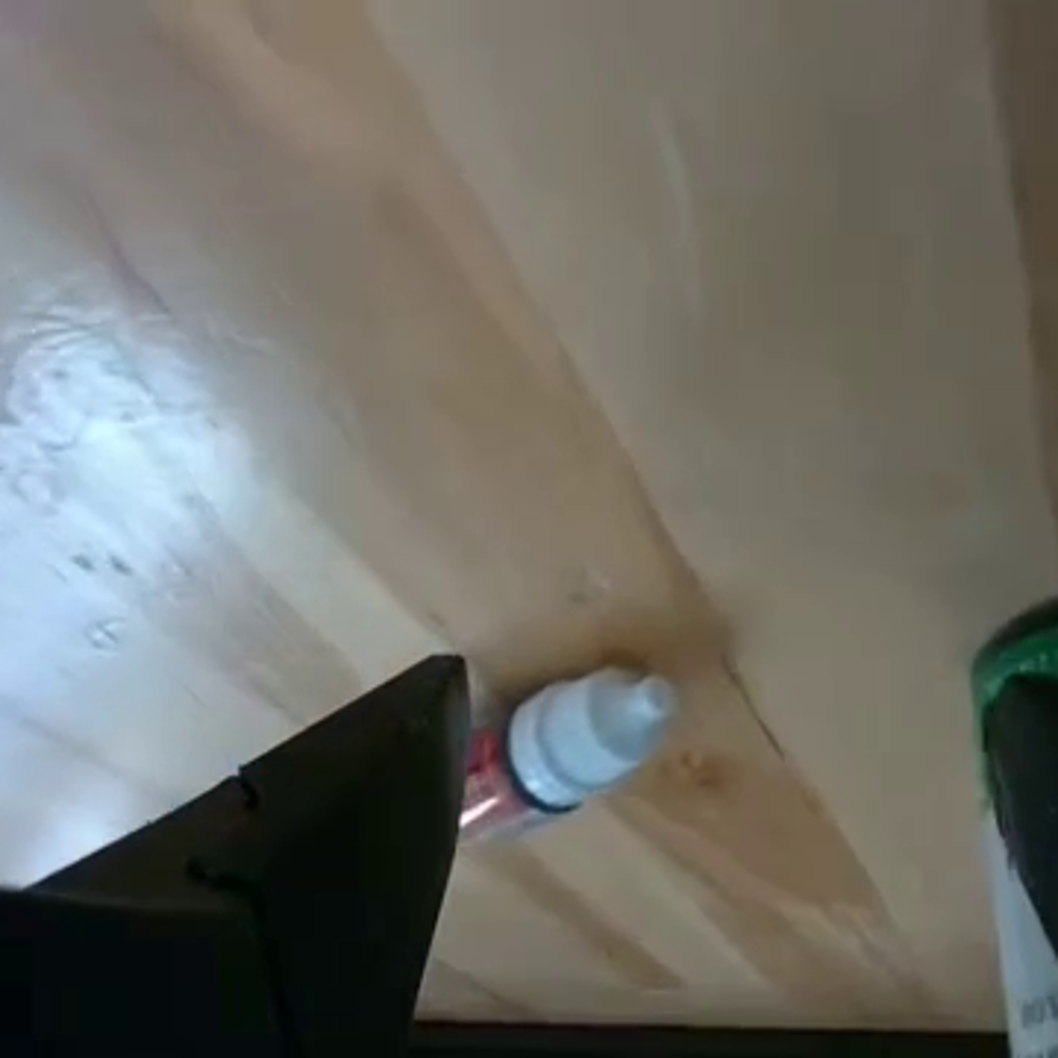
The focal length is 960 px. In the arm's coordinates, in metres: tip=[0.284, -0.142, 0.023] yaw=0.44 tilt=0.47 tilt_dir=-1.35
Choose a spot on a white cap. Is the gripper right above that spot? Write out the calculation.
White cap: pixel (589, 730)
Where the gripper would land: (746, 586)
Offset right in the image ≈ -0.019 m
Offset up in the image ≈ -0.020 m
Image right, in the arm's axes = (cos(yaw), sin(yaw)) = (cos(0.44), sin(0.44)) = (0.905, 0.426)
Image up, in the arm's axes = (-sin(yaw), cos(yaw)) = (-0.426, 0.905)
Move = offset right × image right + offset up × image up = -0.019 × (0.905, 0.426) + (-0.020) × (-0.426, 0.905) = (-0.009, -0.026) m
Goal = tip + move = (0.284, -0.142) + (-0.009, -0.026) = (0.275, -0.168) m
Length of the move = √((-0.009)² + (-0.026)²) = 0.028 m
Lined up (within 0.02 m)? 0.028 ≥ 0.02, so no
